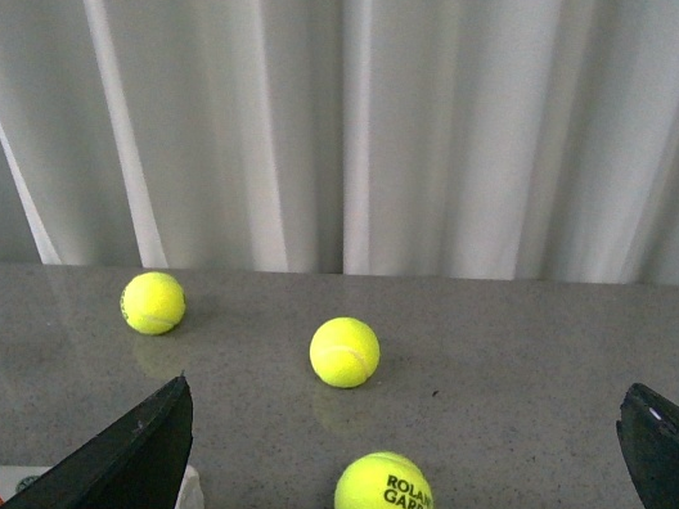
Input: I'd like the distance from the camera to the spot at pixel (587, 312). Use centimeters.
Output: Roughly 62.2 cm.
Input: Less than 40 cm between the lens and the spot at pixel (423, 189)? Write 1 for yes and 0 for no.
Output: 0
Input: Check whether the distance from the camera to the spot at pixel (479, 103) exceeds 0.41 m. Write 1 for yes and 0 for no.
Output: 1
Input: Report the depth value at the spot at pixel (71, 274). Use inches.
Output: Roughly 27.8 in.
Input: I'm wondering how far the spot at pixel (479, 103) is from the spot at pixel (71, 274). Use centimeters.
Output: Roughly 57.7 cm.
